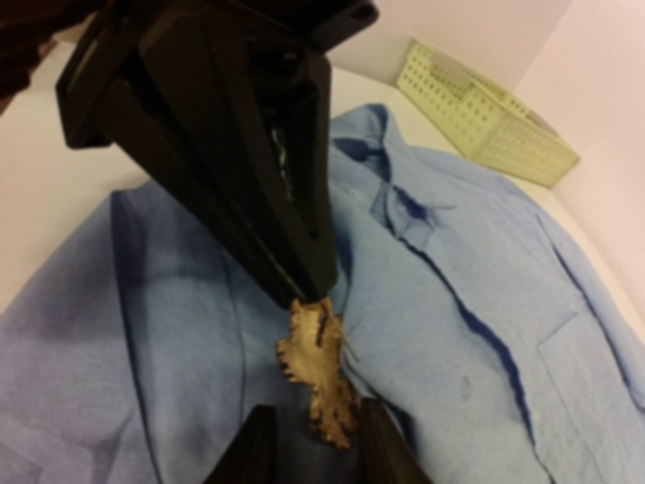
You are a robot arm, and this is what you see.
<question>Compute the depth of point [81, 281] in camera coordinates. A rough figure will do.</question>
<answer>It's 0.10 metres away.</answer>
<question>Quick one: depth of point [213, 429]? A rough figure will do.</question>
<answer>0.09 metres, roughly.</answer>
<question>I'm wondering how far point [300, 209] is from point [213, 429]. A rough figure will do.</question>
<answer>Roughly 0.07 metres in a straight line.</answer>
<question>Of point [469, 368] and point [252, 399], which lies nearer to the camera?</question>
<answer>The nearer one is point [252, 399].</answer>
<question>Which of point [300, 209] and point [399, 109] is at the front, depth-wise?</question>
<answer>Point [300, 209] is closer.</answer>
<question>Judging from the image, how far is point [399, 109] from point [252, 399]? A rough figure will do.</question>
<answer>About 0.39 metres apart.</answer>
